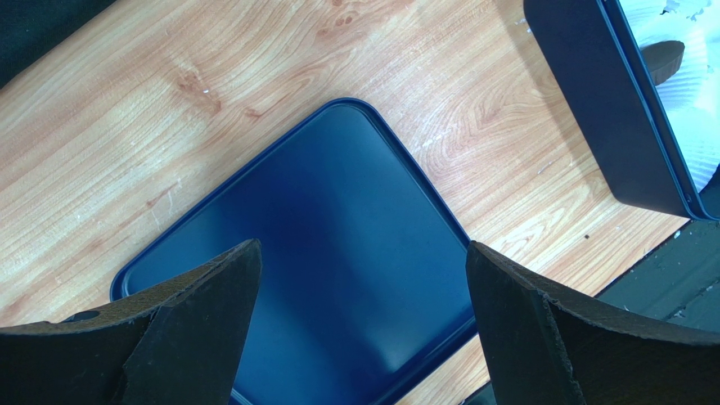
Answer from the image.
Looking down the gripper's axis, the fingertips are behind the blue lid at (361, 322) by 0.7 inches.
